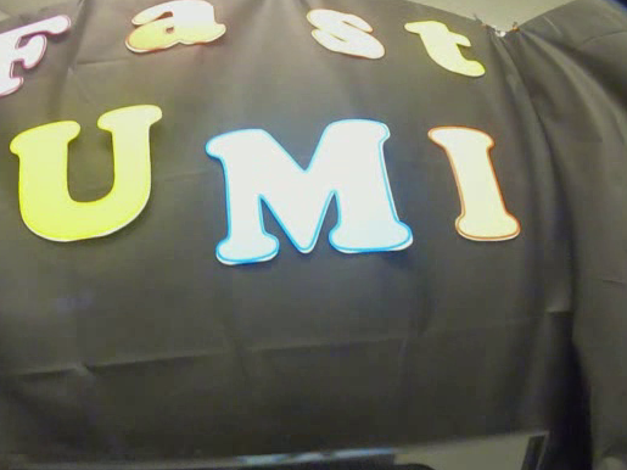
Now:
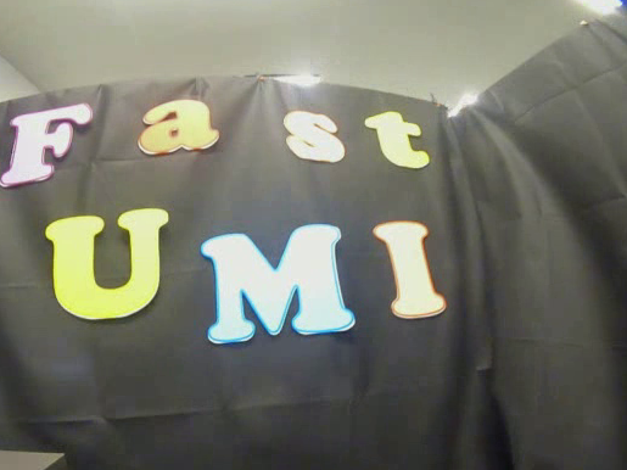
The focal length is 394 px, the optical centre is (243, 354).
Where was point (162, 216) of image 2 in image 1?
[154, 112]
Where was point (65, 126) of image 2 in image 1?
[38, 38]
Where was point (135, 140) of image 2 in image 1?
[122, 41]
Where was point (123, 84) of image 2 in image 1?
out of view
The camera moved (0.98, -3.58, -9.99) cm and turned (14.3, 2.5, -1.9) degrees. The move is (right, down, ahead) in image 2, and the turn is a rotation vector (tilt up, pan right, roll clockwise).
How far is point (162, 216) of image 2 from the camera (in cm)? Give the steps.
In image 1: (154, 112)
Lens distortion: too large to triangulate
Estimated depth ≈ 82.8 cm
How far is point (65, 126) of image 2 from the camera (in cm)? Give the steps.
In image 1: (38, 38)
Lens distortion: too large to triangulate
Estimated depth ≈ 80.3 cm
